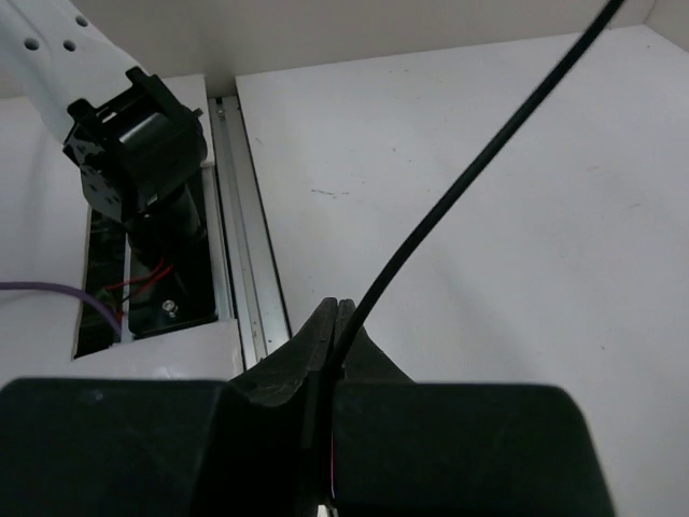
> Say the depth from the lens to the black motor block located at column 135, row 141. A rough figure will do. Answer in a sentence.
The estimated depth of the black motor block located at column 135, row 141 from the camera is 28 cm.
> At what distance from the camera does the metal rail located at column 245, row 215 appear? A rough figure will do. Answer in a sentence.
The z-distance from the camera to the metal rail located at column 245, row 215 is 43 cm.
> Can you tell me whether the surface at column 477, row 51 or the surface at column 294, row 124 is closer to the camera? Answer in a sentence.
Between the surface at column 477, row 51 and the surface at column 294, row 124, the one closer to the camera is the surface at column 294, row 124.
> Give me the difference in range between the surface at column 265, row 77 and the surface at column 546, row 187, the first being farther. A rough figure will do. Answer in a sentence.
The additional distance from the camera to the surface at column 265, row 77, beyond the surface at column 546, row 187, is 13 cm.
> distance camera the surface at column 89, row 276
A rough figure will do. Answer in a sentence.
The surface at column 89, row 276 has a depth from the camera of 38 cm.
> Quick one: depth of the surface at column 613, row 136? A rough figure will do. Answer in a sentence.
The image puts the surface at column 613, row 136 at a depth of 52 cm.
